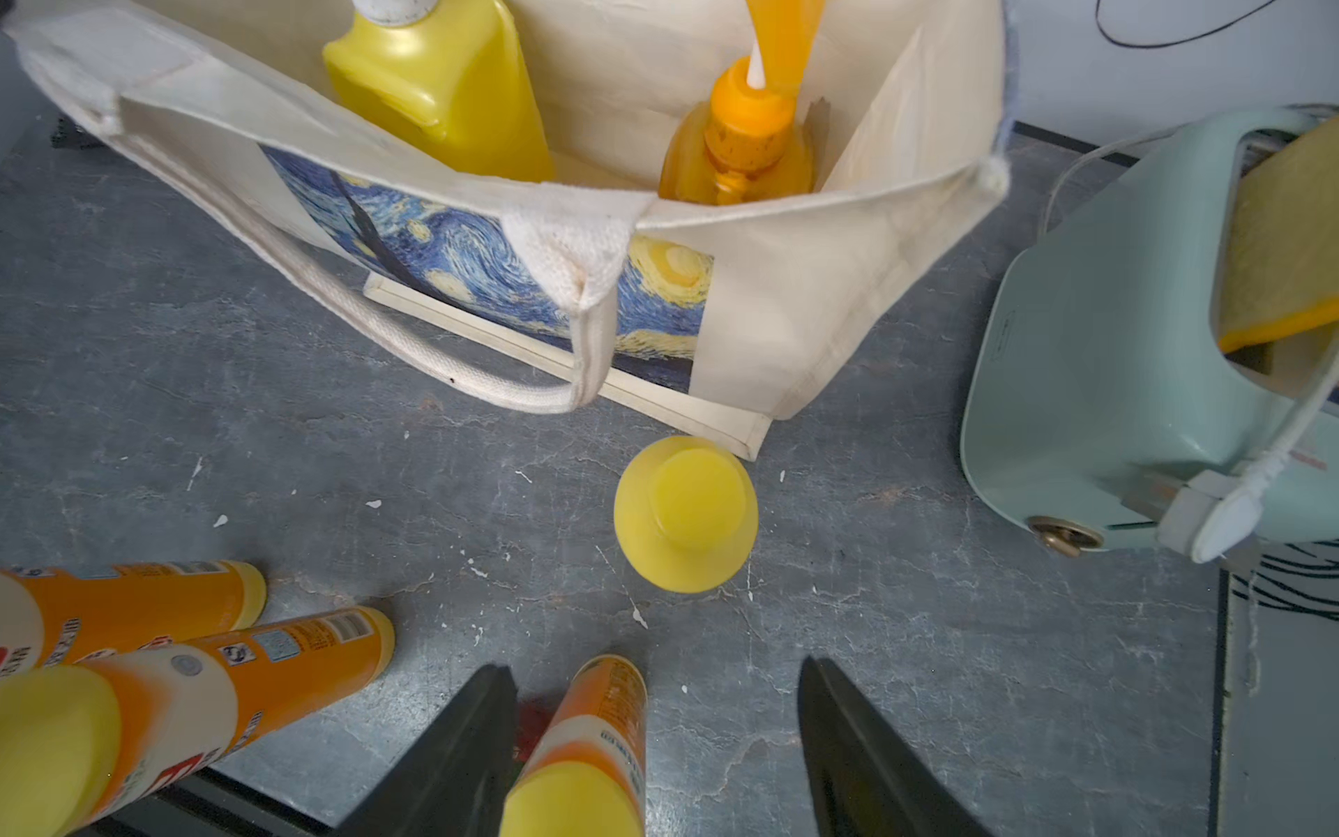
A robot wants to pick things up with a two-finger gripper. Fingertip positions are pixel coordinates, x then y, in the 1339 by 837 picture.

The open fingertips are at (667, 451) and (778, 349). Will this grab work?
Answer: No

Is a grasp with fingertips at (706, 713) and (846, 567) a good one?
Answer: No

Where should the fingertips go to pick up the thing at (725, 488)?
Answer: [[622, 588], [743, 432]]

